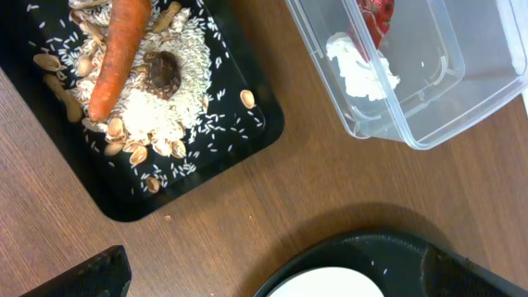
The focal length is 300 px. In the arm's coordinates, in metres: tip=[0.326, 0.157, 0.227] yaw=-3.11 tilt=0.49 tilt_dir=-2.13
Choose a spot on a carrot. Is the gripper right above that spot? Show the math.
Carrot: pixel (132, 6)
Going straight down, the gripper lands at: (215, 175)
Error right in the image ≈ -0.072 m
Error up in the image ≈ 0.151 m
Image right, in the arm's axes = (cos(yaw), sin(yaw)) = (cos(-3.11), sin(-3.11)) = (-1.000, -0.032)
Image up, in the arm's axes = (-sin(yaw), cos(yaw)) = (0.032, -1.000)
Move = error right · image right + error up · image up = -0.072 · (-1.000, -0.032) + 0.151 · (0.032, -1.000) = (0.077, -0.149) m
Goal = tip + move = (0.326, 0.157) + (0.077, -0.149) = (0.403, 0.008) m
Length of the move = √(0.077² + (-0.149)²) = 0.168 m
Lined up (within 0.02 m)? 0.168 ≥ 0.02, so no
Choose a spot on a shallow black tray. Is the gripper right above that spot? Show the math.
Shallow black tray: pixel (10, 24)
Going straight down, the gripper lands at: (215, 175)
Error right in the image ≈ -0.174 m
Error up in the image ≈ 0.136 m
Image right, in the arm's axes = (cos(yaw), sin(yaw)) = (cos(-3.11), sin(-3.11)) = (-1.000, -0.032)
Image up, in the arm's axes = (-sin(yaw), cos(yaw)) = (0.032, -1.000)
Move = error right · image right + error up · image up = -0.174 · (-1.000, -0.032) + 0.136 · (0.032, -1.000) = (0.178, -0.130) m
Goal = tip + move = (0.326, 0.157) + (0.178, -0.130) = (0.504, 0.027) m
Length of the move = √(0.178² + (-0.130)²) = 0.220 m
Lined up (within 0.02 m)? 0.220 ≥ 0.02, so no
